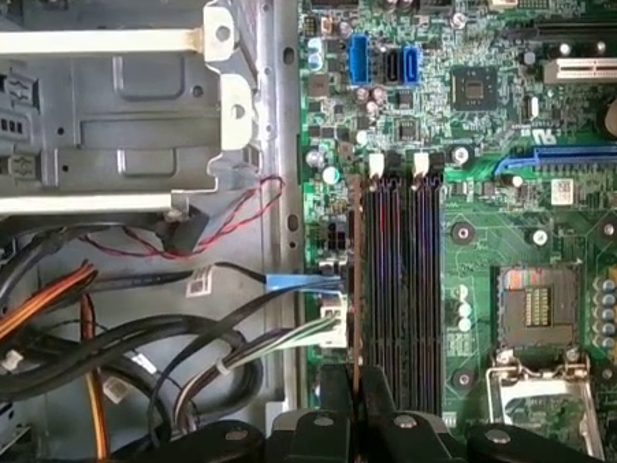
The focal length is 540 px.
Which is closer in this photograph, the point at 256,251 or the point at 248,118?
the point at 248,118

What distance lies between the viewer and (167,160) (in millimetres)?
279

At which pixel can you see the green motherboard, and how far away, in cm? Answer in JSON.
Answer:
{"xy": [534, 251], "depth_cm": 27.4}

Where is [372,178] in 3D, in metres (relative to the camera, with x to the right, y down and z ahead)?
(0.031, -0.026, 0.261)

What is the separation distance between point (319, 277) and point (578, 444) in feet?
0.538

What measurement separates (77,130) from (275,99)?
103 millimetres

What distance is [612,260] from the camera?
275 mm

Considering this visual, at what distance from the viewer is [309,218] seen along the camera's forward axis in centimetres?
26.9

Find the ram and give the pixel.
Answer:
(356, 278)

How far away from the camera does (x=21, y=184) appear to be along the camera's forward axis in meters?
0.252

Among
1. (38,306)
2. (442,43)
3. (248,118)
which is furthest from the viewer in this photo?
(442,43)

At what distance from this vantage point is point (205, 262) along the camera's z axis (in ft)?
0.928

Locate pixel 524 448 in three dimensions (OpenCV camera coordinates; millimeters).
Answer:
(41, 41, 102)

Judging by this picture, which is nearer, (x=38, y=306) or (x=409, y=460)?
(x=409, y=460)

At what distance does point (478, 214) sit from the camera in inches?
10.67

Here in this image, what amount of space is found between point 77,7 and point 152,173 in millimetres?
91

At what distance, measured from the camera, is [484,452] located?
103 millimetres

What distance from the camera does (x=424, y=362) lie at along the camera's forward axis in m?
0.272

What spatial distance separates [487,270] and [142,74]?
0.203m
